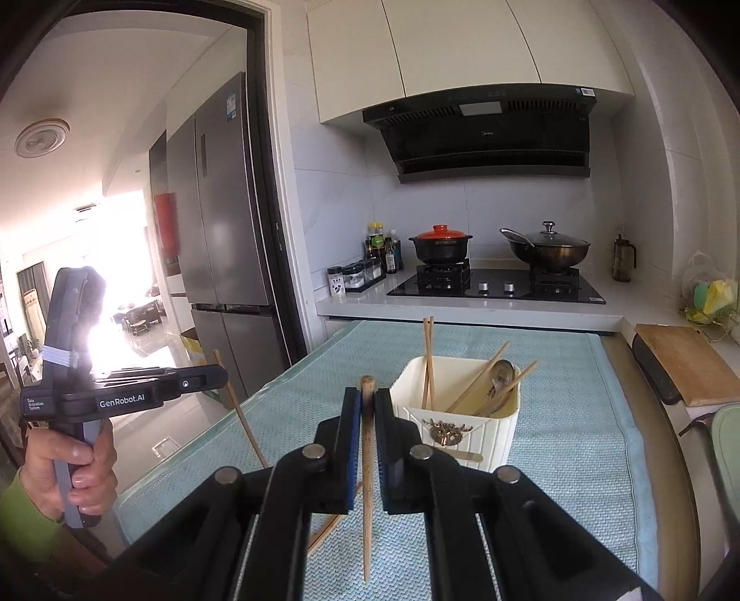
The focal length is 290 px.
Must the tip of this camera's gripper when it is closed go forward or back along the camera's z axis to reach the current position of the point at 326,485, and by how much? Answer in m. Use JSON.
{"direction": "back", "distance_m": 0.061}

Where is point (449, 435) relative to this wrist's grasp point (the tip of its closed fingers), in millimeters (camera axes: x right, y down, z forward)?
(94, 94, 165)

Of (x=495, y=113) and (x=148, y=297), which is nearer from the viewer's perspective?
(x=495, y=113)

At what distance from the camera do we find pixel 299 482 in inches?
2.49

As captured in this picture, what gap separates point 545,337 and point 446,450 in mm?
514

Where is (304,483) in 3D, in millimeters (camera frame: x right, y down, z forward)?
(-16, 42, 64)

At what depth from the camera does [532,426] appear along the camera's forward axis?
0.386m

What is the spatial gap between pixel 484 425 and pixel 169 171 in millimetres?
1890

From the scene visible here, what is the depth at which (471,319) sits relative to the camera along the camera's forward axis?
2.540 ft

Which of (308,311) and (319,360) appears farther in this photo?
(308,311)

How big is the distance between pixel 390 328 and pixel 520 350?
38.8 centimetres

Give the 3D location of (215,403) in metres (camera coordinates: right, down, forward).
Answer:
(-1.147, 0.640, 1.898)

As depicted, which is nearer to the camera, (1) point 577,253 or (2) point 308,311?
(1) point 577,253

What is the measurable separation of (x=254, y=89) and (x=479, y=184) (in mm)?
1026

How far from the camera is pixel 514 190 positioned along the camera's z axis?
1041 mm

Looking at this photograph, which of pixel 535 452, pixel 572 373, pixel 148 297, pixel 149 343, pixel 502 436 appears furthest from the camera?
pixel 148 297

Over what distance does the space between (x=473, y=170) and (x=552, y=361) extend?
87.4 cm

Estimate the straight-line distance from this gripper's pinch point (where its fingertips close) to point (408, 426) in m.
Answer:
0.037

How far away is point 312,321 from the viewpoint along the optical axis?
1029 millimetres

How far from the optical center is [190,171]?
1103 millimetres

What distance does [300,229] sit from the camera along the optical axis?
0.935m

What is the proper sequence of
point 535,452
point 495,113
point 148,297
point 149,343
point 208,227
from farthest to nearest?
point 148,297 → point 149,343 → point 208,227 → point 495,113 → point 535,452

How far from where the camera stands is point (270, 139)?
79.1cm

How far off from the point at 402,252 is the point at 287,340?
71.8cm

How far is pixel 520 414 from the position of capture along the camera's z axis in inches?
16.58

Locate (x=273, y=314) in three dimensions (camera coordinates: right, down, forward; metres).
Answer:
(-0.368, -0.022, 1.093)

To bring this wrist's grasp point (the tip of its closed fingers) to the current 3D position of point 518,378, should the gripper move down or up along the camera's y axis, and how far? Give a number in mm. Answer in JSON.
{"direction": "down", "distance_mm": 37}
